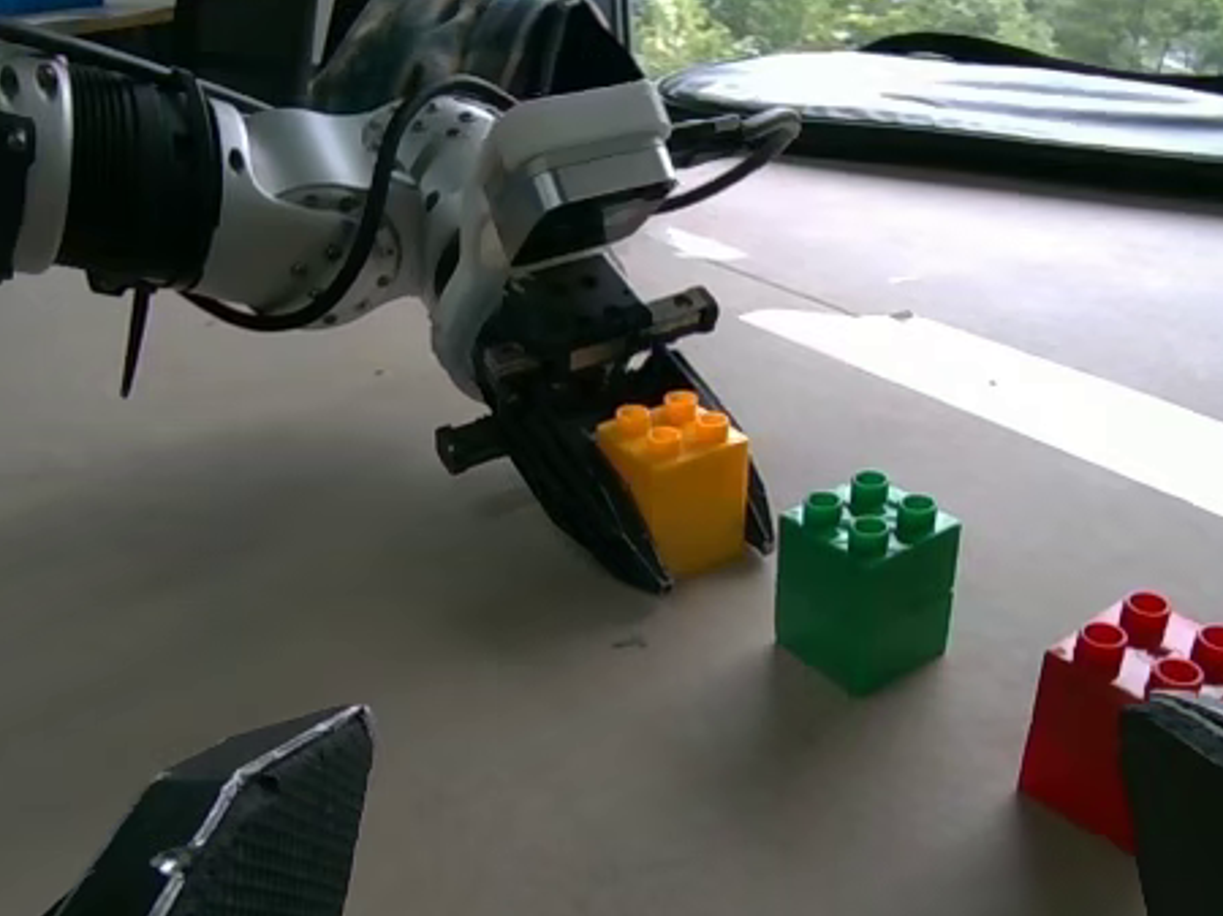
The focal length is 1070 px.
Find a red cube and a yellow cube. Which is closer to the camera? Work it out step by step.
Red cube: at (1140, 645), depth ≈ 20.8 cm
Yellow cube: at (680, 460), depth ≈ 29.8 cm
Comparison: 20.8 < 29.8
Answer: red cube
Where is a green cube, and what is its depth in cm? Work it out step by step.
Location: (868, 547)
Opposite edges: (857, 692), (875, 473)
Size in pixels = √((875 - 857)² + (692 - 473)²) = 220 px
Real size ≈ 5.3 cm
Depth = focal length × real size / size in pixels = 1070 × 5.3 / 220 = 25.8 cm
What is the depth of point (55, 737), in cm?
26.3
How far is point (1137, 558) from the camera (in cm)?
30.3
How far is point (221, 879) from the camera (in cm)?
6.9
